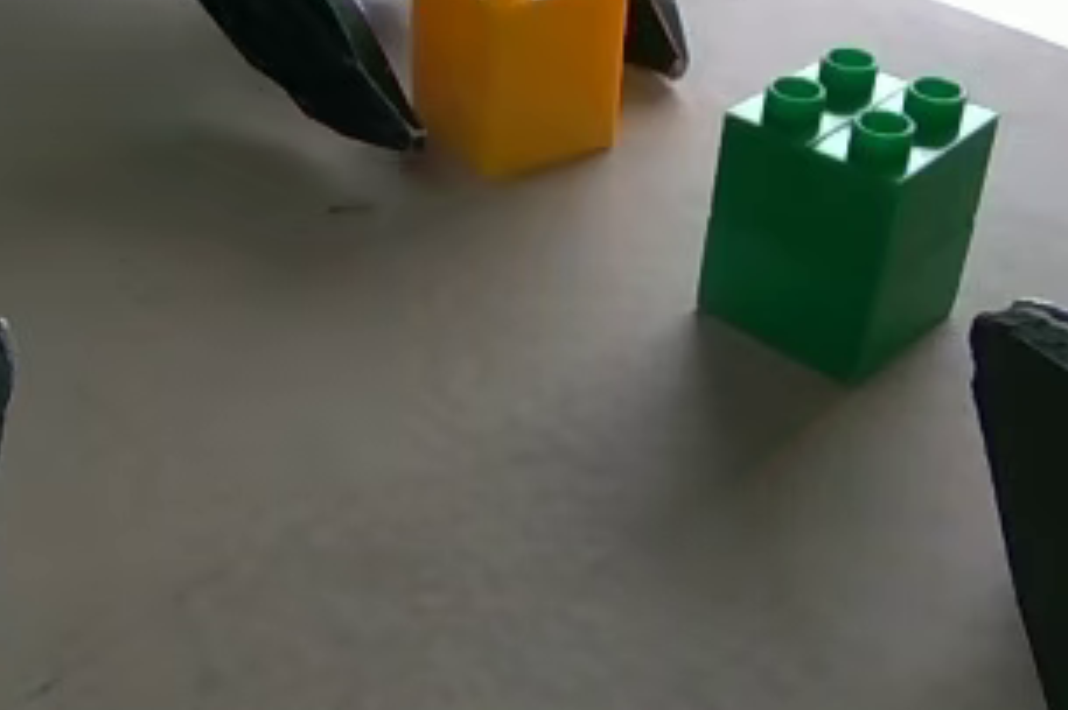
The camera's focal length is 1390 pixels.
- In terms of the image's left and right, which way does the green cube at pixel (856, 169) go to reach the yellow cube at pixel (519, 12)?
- Left
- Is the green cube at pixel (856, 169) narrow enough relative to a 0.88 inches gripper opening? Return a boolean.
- False
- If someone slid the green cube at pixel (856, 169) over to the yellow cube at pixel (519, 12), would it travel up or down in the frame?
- Up
